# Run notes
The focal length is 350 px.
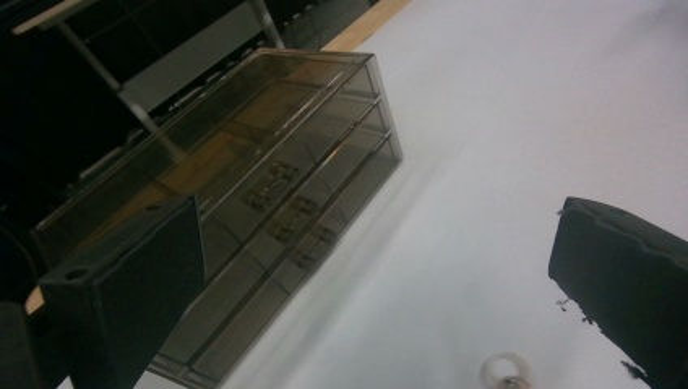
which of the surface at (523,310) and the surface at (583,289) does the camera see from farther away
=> the surface at (523,310)
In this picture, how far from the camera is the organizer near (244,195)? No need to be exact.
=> roughly 204 millimeters
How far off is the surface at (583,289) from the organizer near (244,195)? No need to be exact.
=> roughly 170 millimeters
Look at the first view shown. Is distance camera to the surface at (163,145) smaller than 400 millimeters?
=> yes
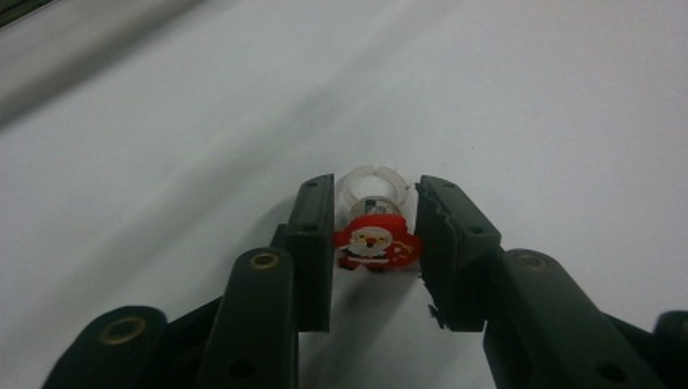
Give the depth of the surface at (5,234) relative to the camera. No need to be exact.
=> roughly 106 millimeters
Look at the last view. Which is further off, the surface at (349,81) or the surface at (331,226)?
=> the surface at (349,81)
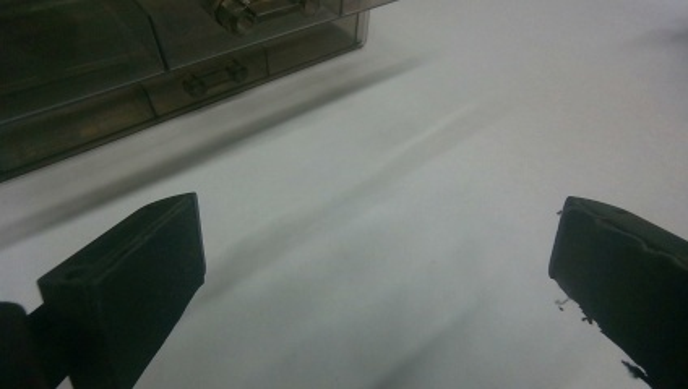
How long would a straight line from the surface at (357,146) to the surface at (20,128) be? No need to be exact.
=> roughly 158 millimeters
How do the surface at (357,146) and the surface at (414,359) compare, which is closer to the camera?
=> the surface at (414,359)
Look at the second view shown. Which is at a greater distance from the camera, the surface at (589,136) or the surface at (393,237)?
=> the surface at (589,136)
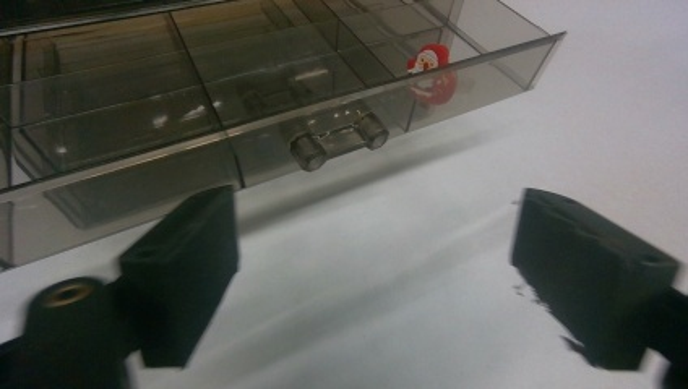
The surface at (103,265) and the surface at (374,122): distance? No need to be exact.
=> roughly 158 millimeters
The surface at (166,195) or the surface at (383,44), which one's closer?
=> the surface at (166,195)
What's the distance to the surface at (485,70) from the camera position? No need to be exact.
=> roughly 146 millimeters
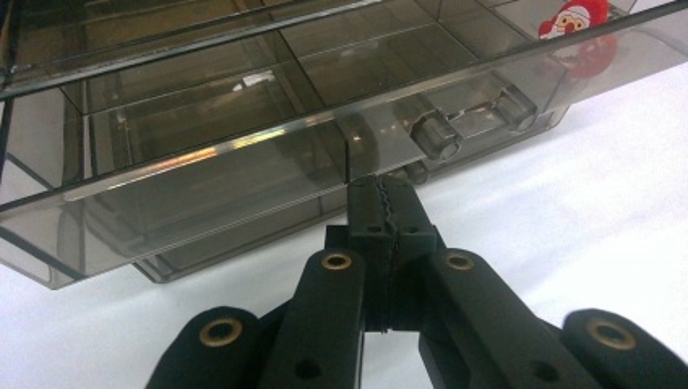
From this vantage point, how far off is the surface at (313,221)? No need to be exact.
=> roughly 177 millimeters
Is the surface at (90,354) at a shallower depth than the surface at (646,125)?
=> yes
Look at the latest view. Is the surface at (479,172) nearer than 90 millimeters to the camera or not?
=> no
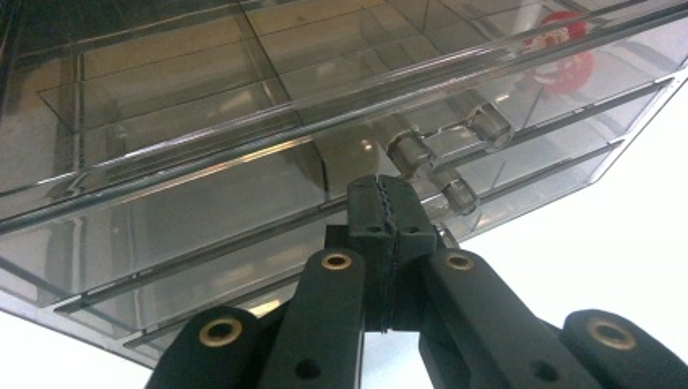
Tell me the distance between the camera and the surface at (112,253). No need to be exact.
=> roughly 87 millimeters
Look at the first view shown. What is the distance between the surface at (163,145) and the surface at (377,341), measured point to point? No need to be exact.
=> roughly 218 millimeters
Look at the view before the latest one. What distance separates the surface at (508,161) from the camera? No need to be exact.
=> roughly 200 millimeters
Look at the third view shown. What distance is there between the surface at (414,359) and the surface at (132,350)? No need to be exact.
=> roughly 98 millimeters
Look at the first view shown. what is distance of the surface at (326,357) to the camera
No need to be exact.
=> roughly 224 millimeters
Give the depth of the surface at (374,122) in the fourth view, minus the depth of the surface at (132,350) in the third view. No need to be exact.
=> 66 millimeters
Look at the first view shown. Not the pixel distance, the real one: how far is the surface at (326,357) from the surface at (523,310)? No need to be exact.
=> roughly 123 millimeters
